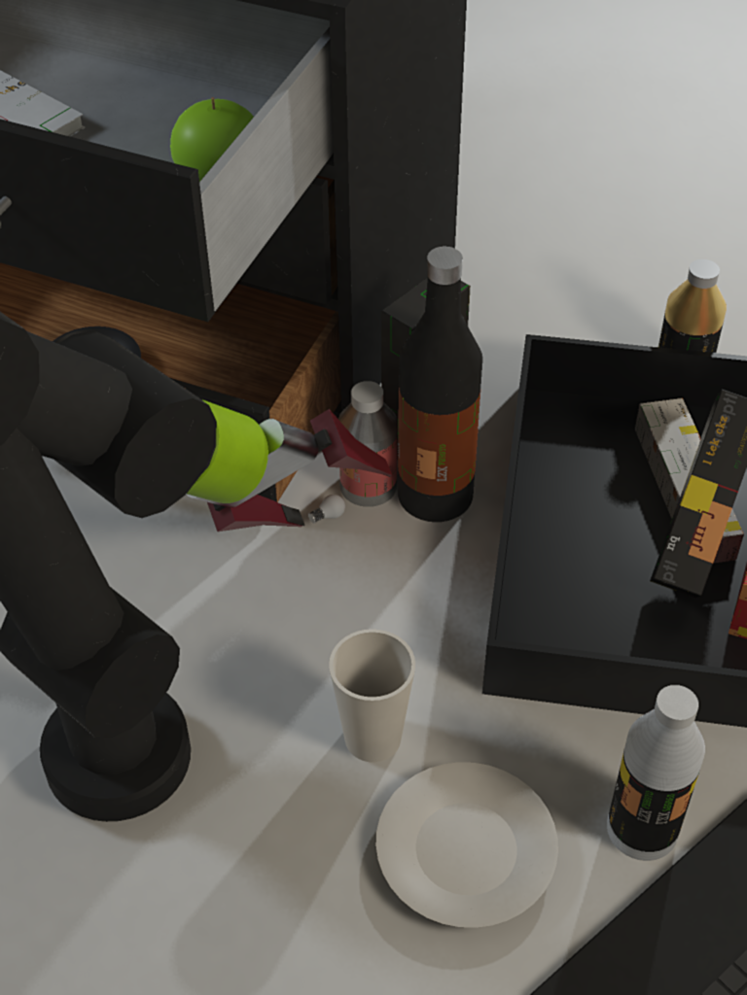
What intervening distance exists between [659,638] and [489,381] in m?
0.371

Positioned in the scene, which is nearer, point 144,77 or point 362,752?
point 362,752

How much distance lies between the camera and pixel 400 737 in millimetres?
1219

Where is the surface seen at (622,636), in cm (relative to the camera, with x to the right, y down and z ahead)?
(22.9, 12.8, 130.8)

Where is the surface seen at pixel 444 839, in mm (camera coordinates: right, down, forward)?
(58, 282, 1172)

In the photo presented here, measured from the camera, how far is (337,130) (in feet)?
4.017

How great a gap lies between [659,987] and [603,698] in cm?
25.8

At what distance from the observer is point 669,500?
1.401 meters

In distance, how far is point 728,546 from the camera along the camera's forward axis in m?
1.348

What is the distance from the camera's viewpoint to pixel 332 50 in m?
1.168

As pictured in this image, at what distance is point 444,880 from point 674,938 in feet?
0.605

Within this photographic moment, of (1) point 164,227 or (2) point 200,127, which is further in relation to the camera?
(2) point 200,127

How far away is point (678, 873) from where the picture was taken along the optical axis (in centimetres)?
114.2

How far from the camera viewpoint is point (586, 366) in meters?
1.489

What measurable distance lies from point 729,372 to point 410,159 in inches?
15.47

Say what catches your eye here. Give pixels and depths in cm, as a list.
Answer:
- plate [467, 844]: 116.9 cm
- bottle [375, 435]: 135.0 cm

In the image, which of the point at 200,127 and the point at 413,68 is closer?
the point at 200,127

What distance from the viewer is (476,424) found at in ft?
4.373
